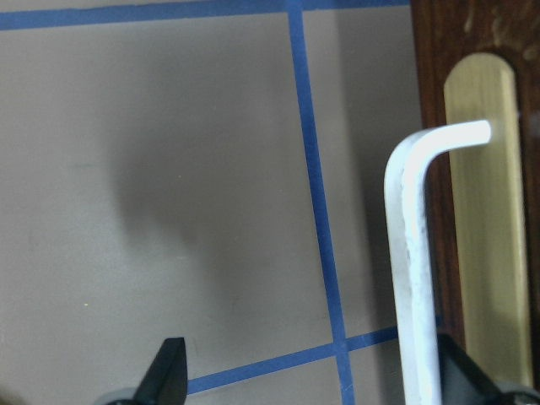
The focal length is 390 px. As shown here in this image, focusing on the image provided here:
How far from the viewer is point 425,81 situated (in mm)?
165

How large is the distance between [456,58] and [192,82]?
0.527 feet

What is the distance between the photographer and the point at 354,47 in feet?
0.900

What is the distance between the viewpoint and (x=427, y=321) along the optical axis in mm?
133

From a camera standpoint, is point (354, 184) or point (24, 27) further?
point (354, 184)

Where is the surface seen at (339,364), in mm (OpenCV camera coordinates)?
(50, 118, 290)

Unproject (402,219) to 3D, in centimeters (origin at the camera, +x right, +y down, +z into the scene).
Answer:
(4.5, 0.5, 13.4)

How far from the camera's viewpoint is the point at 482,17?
5.29 inches

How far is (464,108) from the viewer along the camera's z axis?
0.144 meters

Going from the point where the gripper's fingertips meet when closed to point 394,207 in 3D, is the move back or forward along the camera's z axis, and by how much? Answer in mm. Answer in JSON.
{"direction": "back", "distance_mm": 22}

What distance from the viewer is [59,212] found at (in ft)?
0.783

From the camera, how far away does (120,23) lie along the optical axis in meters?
0.238

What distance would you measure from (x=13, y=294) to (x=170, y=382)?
16.8cm

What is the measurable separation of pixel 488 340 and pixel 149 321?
0.196 meters

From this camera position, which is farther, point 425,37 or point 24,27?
point 24,27

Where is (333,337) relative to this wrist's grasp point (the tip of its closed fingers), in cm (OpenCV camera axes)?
(3.3, 4.0, 12.7)

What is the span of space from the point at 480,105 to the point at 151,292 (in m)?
0.213

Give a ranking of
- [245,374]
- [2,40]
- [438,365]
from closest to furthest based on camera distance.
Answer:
[438,365]
[2,40]
[245,374]

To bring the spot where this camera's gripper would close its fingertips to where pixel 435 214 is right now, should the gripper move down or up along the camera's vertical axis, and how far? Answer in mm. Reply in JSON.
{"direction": "up", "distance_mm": 53}

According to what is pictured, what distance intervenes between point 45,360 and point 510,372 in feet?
0.827

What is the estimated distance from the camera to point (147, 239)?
25.2 centimetres

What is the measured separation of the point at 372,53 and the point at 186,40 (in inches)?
5.07

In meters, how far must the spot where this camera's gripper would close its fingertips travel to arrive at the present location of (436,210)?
0.081

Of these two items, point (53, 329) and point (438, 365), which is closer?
point (438, 365)

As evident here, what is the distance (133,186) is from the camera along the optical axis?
0.811 ft

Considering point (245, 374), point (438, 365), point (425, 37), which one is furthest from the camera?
point (245, 374)

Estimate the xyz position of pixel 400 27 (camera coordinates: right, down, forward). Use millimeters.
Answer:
(92, -127, 281)
